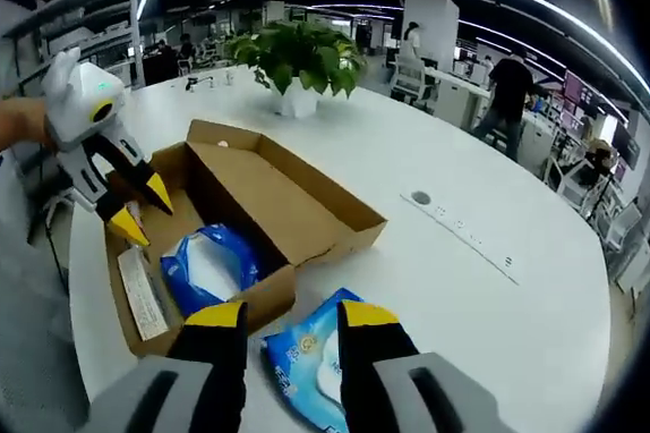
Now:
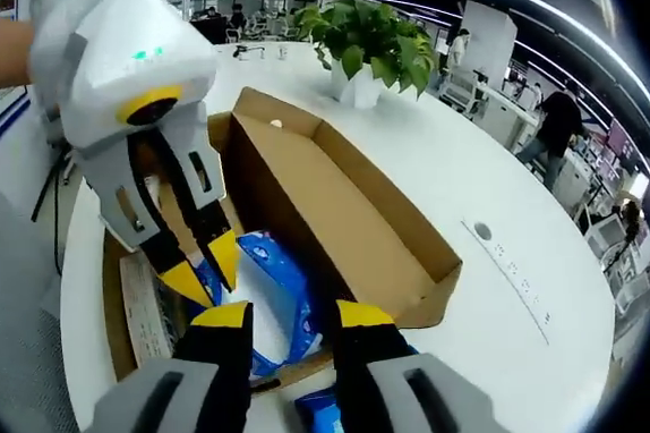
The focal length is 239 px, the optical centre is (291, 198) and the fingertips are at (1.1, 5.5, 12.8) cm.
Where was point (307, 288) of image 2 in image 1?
[252, 253]
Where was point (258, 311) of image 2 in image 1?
[217, 273]
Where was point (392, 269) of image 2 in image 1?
[319, 231]
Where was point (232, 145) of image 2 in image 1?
[191, 168]
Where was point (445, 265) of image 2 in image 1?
[369, 223]
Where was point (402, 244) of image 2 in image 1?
[332, 215]
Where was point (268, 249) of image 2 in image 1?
[223, 233]
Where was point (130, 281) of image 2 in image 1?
[127, 268]
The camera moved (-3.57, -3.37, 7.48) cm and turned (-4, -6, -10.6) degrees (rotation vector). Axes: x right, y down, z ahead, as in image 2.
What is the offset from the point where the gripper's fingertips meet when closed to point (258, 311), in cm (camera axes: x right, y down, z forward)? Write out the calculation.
Same point in image 1: (217, 273)
Lens distortion: small
Without the rotation = (217, 273) rotated by (4, 6, 10.6) degrees = (234, 241)
Shift in y = 241 − 311 = -70 px
Pixels from centre = 241 − 198 = 43 px
Depth = (focal length × move down − pixels from centre × move ahead) ÷ shift = (239 × (-3.37) − 43 × 7.48) ÷ (-70) = (-805.43 − 321.64) ÷ (-70) = -1127.07 ÷ (-70) = 16.1 cm
Right of the camera ≈ -2.4 cm
Down from the camera ≈ 8.3 cm
From the fingertips = (right, down, depth) − fingertips = (-2.4, 8.3, 16.1) − (1.1, 5.5, 12.8) = (-3.5, 2.8, 3.3) cm
Between the fingers? no
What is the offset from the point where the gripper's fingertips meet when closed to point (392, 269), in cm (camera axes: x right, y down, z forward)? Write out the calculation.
Same point in image 1: (319, 231)
Lens distortion: too large to triangulate
Depth by eye ≈ 19.0 cm
Right of the camera ≈ 8.8 cm
Down from the camera ≈ 6.2 cm
From the fingertips = (right, down, depth) − fingertips = (8.8, 6.2, 19.0) − (1.1, 5.5, 12.8) = (7.7, 0.7, 6.2) cm
Between the fingers? no
